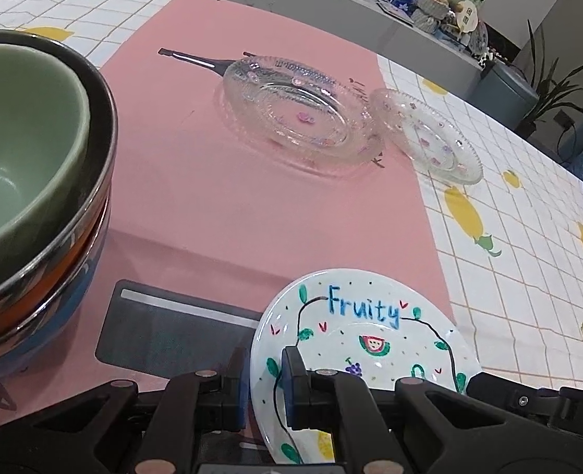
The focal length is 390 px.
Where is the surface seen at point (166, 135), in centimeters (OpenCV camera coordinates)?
(-8.4, -6.9, 24.8)

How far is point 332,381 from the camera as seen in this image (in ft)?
0.333

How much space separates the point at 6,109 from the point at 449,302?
0.279 meters

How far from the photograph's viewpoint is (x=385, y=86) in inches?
18.33

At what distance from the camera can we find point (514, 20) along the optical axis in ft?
4.831

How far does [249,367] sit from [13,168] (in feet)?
0.423

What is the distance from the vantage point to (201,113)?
278mm

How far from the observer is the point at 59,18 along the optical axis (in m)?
0.305

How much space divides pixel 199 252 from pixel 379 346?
0.355ft

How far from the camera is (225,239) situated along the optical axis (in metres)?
0.214

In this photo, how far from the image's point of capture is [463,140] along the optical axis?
428mm

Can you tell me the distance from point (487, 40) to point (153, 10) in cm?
181.7

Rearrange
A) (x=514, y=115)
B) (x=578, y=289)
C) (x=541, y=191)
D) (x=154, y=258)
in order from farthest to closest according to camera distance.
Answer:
(x=514, y=115), (x=541, y=191), (x=578, y=289), (x=154, y=258)

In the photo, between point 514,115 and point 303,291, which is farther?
point 514,115

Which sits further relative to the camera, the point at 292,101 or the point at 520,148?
the point at 520,148

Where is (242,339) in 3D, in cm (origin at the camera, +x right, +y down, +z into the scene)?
(-2.3, 4.9, 18.1)

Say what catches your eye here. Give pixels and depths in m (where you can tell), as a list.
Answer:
- pink runner [174, 186]: 0.223 m
- white plate [352, 328]: 0.198 m
- large glass plate [296, 116]
- small glass plate [425, 134]

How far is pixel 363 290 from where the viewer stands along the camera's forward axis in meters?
0.209
